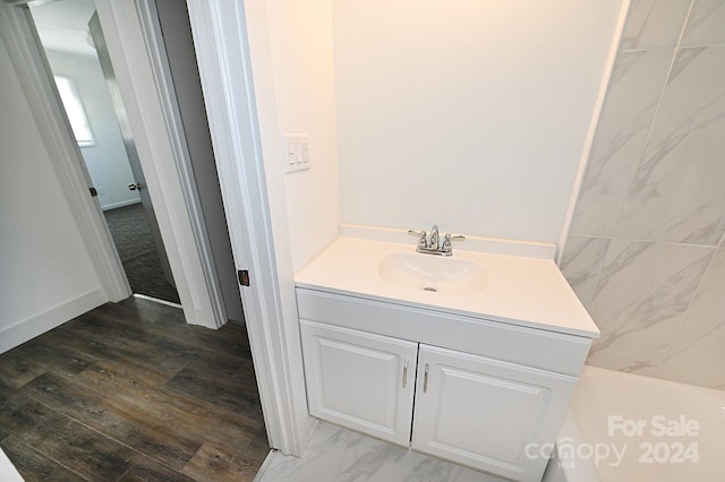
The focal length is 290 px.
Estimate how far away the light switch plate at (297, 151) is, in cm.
101.7
